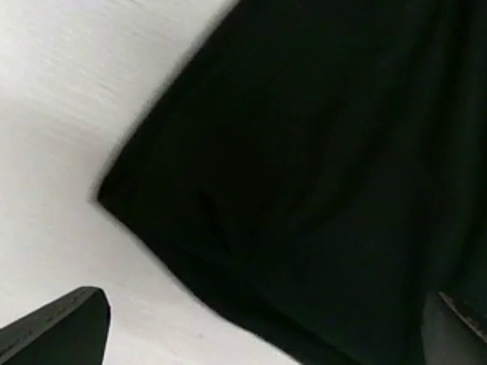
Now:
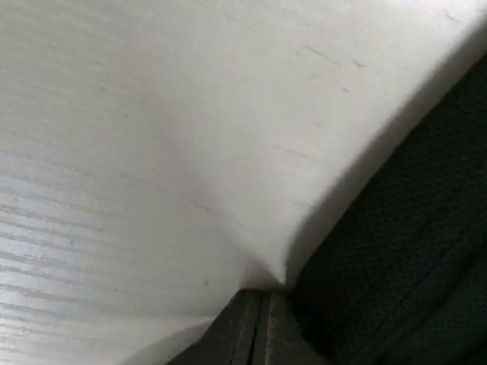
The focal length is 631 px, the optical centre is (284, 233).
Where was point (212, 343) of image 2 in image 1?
on the gripper
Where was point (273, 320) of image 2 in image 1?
on the gripper
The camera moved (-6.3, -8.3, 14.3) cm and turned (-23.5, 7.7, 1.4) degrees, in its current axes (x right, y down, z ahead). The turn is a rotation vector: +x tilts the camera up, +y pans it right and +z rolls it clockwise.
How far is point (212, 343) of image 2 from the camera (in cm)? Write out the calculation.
In image 1: it moves with the camera, so can't triangulate
Estimated depth ~ 10.5 cm
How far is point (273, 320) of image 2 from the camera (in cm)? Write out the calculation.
In image 1: it moves with the camera, so can't triangulate
Estimated depth ~ 11.8 cm
